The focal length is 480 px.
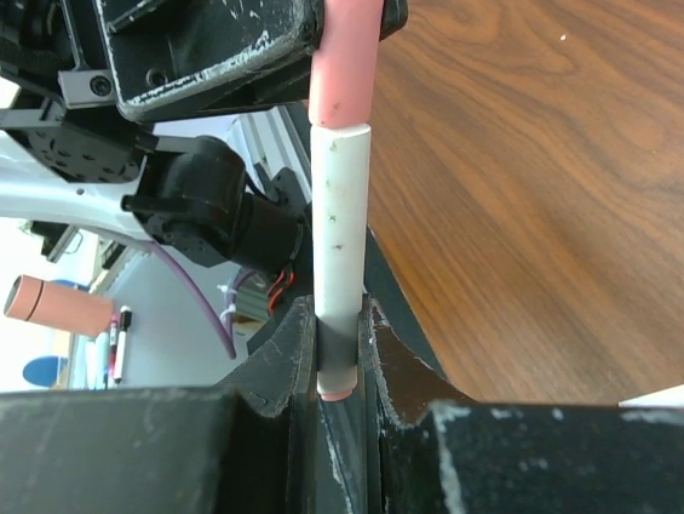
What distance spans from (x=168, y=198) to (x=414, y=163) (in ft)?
0.62

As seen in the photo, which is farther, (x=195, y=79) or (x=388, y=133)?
(x=388, y=133)

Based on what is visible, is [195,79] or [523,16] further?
[523,16]

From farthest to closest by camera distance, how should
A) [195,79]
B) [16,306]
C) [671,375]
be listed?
[16,306]
[671,375]
[195,79]

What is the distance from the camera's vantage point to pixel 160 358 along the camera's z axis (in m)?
0.57

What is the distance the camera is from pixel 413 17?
455 millimetres

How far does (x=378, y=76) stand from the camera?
463mm

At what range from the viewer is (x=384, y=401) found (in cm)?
7.3

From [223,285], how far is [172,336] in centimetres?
10.2

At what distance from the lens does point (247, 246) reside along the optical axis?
15.56 inches

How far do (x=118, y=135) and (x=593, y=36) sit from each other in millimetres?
296

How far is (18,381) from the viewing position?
85.32 inches

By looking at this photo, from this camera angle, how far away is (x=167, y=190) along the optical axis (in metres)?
0.34

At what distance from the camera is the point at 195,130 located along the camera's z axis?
636 millimetres

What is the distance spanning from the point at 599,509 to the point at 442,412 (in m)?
0.01

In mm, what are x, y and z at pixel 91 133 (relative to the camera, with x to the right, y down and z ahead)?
(-128, -63, 242)

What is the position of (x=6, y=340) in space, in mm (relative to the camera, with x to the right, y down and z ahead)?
(-1599, 396, 2250)

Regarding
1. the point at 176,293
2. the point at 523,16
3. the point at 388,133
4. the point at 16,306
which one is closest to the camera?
the point at 523,16

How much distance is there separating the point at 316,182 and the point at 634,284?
20.4 cm

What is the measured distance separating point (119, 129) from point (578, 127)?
26.5cm

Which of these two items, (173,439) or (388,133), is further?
(388,133)

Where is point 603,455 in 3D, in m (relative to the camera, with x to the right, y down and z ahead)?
(0.018, 0.013, 0.032)

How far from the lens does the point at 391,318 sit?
13.59 inches
